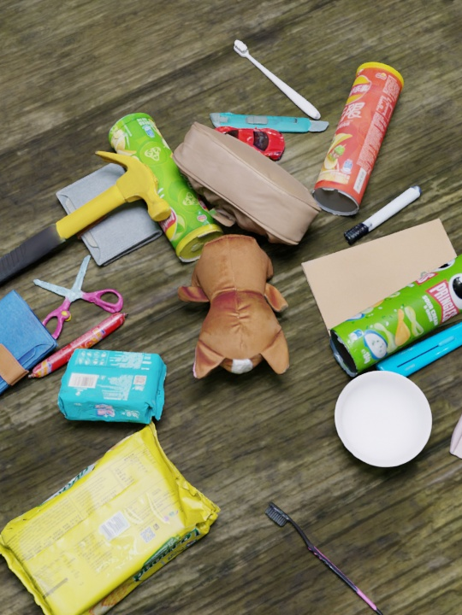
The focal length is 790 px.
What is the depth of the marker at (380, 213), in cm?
110.3
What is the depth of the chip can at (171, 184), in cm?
109.3
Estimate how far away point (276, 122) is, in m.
1.147
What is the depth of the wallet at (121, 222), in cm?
110.0
